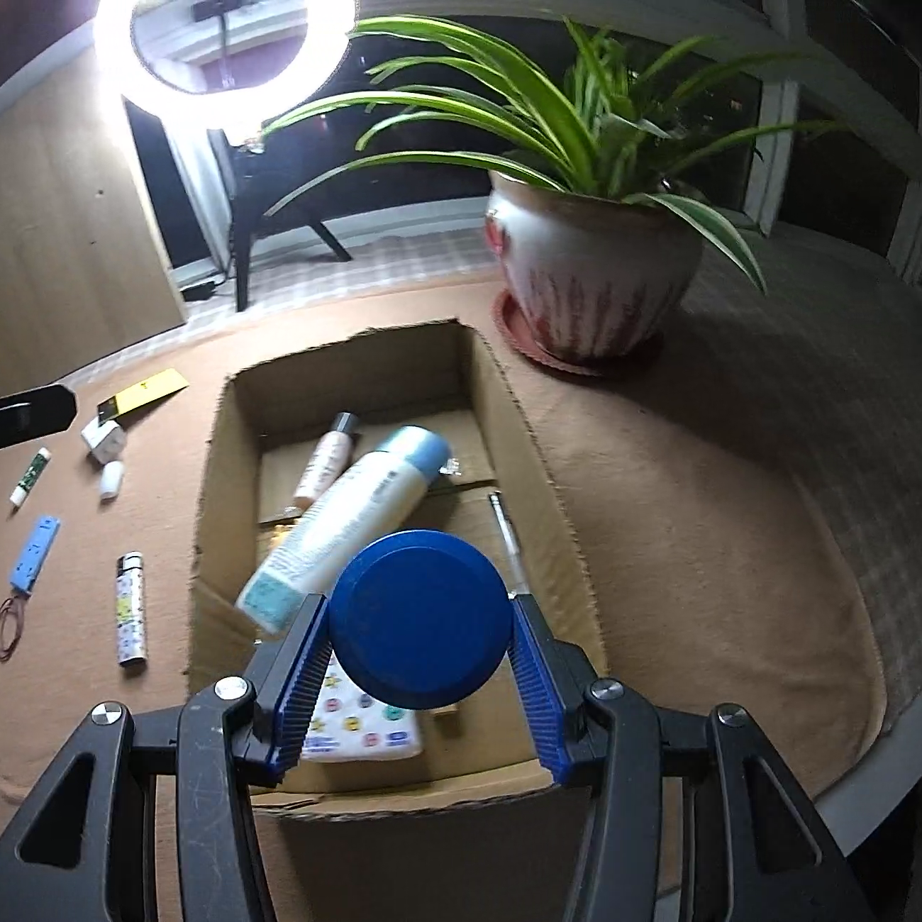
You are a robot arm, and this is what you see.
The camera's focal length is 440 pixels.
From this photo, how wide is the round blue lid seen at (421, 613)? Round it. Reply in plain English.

The real-world width of the round blue lid seen at (421, 613) is close to 5 cm.

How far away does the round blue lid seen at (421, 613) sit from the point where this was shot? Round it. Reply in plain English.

The distance from the camera to the round blue lid seen at (421, 613) is 11 cm.

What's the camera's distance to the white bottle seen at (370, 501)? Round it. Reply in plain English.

The estimated depth of the white bottle seen at (370, 501) from the camera is 22 cm.

